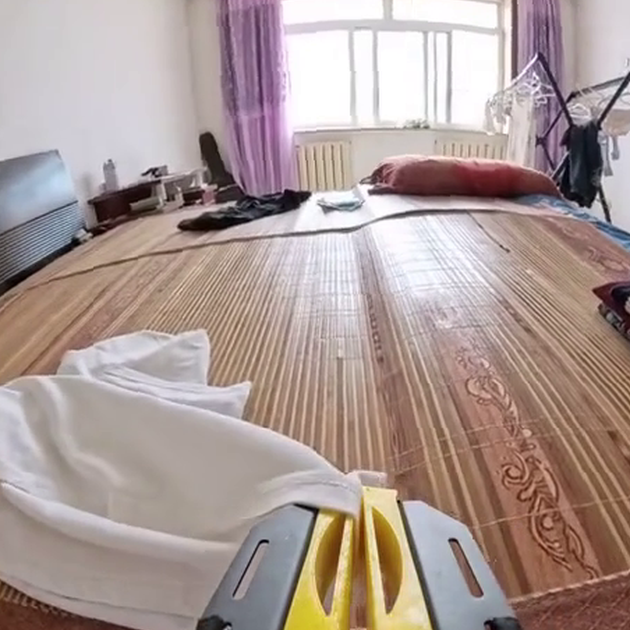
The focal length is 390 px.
How far does the point at (347,424) sit from the point at (53,200), in centimetres? Reply in plain English.
I'd say 252.1 centimeters.

How far does the point at (561,365) sit from the point at (353,169), in centimetres? Reply in plain English.
I'd say 473.1 centimeters.

How far does the point at (619,487) sit from the point at (229,227), in centimetres? Reply in plain English.
I'd say 144.4 centimeters.

Is the point at (53,200) more remote from the camera than the point at (229,227)? Yes or no?
Yes.

Could you estimate how far the point at (584,470) is from the camera, in centimetres? Reply in plain English.
It's roughly 26.3 centimeters from the lens.

